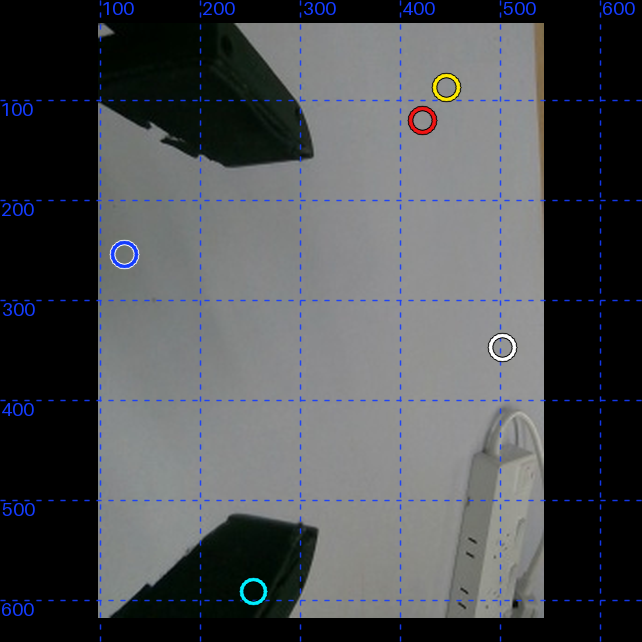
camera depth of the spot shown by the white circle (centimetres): 37.4
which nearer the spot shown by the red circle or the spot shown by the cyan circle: spot shown by the cyan circle
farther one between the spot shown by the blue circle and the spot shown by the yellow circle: spot shown by the yellow circle
